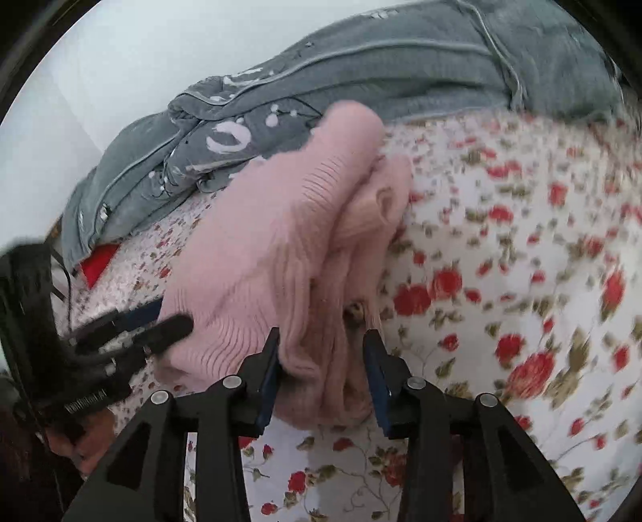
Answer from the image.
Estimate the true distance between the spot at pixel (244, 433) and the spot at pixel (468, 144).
Estimated: 0.302 m.

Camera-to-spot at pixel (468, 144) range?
Estimated at 0.211 m.

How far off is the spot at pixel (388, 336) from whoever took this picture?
The depth is 0.122 m.

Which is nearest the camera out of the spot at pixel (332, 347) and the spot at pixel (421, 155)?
Going with the spot at pixel (332, 347).

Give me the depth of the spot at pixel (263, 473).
Estimated at 0.096 m.

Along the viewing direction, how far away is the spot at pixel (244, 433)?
About 0.063 m from the camera.

